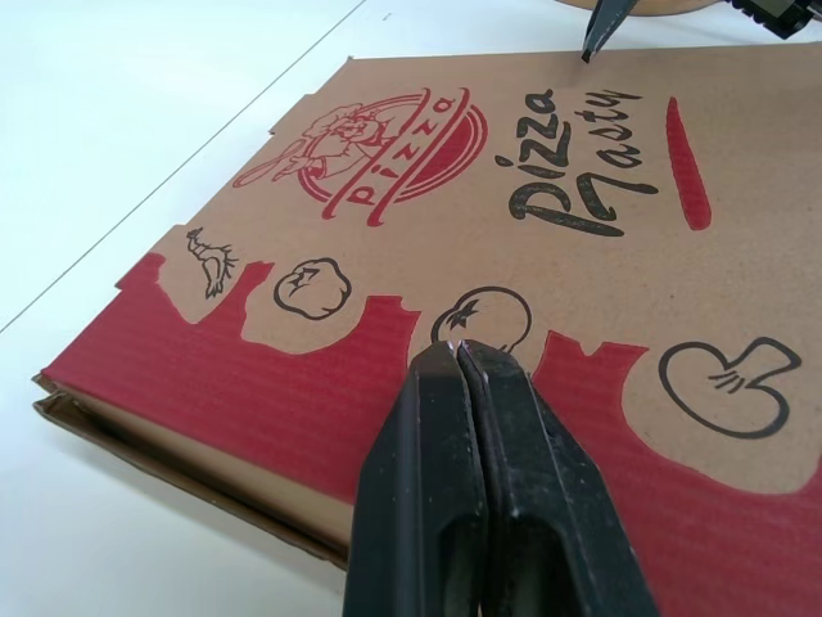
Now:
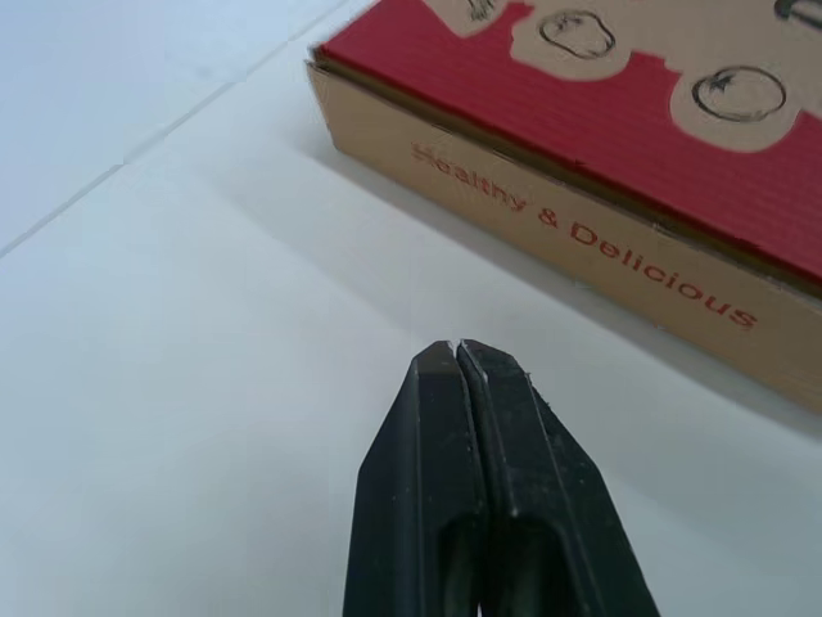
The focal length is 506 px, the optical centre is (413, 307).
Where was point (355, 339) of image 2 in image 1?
out of view
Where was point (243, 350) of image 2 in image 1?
out of view
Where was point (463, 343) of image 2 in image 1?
on the gripper
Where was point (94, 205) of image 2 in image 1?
out of view
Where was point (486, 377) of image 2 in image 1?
on the gripper
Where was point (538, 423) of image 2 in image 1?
on the gripper
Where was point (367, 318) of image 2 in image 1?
out of view
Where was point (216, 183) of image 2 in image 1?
out of view
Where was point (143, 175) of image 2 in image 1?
out of view
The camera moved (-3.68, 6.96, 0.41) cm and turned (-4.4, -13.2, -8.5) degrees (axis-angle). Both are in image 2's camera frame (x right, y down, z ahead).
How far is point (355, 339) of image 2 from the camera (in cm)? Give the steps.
Same point in image 1: out of view, so can't triangulate
Estimated depth: about 15.3 cm
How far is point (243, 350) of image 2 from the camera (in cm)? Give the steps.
Same point in image 1: out of view, so can't triangulate
Estimated depth: about 15.3 cm
